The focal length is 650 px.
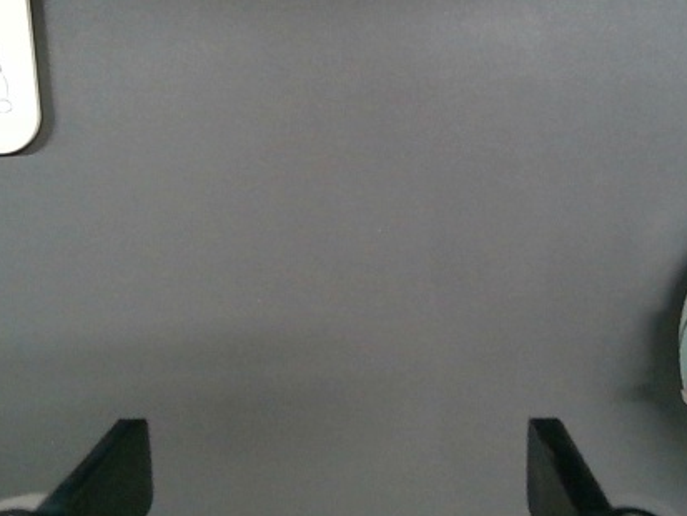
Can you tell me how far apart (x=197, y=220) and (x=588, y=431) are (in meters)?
0.40

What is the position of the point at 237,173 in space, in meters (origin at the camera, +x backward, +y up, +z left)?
(-0.565, 0.074, 0.093)

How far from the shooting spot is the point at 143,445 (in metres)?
0.17

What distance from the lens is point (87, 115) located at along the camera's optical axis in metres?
0.57

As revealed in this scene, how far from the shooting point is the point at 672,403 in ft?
1.88

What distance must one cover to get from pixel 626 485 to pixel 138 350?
1.518 ft

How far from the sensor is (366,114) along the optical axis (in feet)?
1.79

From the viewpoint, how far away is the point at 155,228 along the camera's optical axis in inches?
22.88

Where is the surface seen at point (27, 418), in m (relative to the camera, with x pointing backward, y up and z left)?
(-0.628, -0.151, 0.298)

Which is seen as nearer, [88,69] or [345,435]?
[88,69]

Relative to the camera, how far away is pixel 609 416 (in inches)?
22.79

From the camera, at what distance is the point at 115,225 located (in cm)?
58.4

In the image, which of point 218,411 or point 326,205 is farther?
point 218,411

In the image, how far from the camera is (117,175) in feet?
1.89

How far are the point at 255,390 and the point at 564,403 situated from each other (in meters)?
0.28

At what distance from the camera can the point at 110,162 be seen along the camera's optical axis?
0.57 metres

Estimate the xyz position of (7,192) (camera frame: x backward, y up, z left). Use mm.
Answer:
(-587, 60, 303)

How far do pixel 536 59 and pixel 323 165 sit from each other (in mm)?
202

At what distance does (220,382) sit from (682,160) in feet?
1.48

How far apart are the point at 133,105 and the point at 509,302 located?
37.2cm
